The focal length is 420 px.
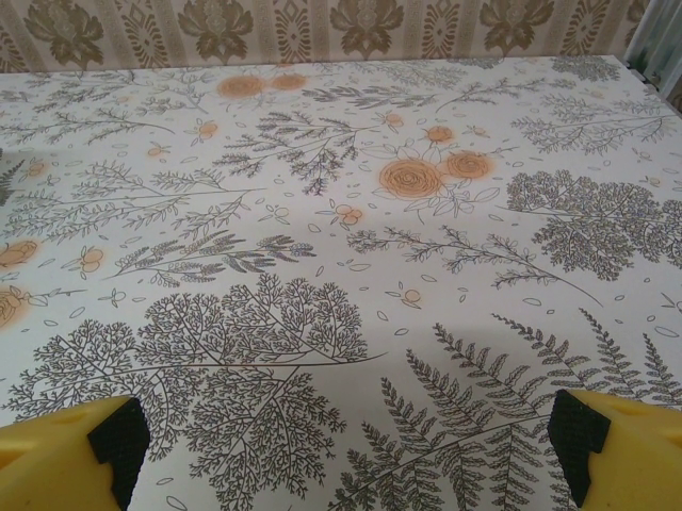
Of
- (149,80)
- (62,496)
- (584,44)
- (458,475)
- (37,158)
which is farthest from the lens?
(584,44)

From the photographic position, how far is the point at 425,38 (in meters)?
0.402

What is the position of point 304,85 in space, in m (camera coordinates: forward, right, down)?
(0.351, -0.034, -0.143)

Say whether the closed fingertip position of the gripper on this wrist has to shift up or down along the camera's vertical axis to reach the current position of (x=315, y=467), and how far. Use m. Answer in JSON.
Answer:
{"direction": "down", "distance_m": 0.045}

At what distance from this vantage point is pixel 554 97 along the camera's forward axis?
1.093 ft

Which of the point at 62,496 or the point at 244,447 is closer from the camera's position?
the point at 62,496

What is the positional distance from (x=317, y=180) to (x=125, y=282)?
0.416 ft

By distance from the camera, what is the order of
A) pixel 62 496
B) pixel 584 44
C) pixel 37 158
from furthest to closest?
pixel 584 44 > pixel 37 158 > pixel 62 496

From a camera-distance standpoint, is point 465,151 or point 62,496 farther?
point 465,151

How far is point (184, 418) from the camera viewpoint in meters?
0.170

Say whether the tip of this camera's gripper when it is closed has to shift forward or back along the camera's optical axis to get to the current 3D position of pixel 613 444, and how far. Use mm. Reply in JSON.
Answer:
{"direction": "back", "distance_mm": 20}

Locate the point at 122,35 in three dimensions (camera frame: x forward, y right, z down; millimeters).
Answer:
(390, -211, -208)

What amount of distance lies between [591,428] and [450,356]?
0.351 feet

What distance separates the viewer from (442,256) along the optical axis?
0.225 metres

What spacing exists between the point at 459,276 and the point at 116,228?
7.76 inches

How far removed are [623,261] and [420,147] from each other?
14.3 cm

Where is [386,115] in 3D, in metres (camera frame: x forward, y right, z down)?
(0.318, 0.032, -0.107)

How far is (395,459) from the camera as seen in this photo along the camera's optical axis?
0.158 m

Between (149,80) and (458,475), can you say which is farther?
(149,80)

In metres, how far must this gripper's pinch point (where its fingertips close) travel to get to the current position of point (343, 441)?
0.079

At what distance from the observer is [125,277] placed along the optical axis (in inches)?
8.61

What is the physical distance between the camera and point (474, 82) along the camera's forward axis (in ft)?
1.148

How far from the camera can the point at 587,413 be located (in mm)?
81

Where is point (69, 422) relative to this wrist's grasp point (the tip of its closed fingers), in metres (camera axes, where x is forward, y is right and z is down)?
(-0.016, -0.053, -0.004)

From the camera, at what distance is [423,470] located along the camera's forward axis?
0.510 ft

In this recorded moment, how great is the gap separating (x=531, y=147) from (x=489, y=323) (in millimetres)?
154

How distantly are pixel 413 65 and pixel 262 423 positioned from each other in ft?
1.077
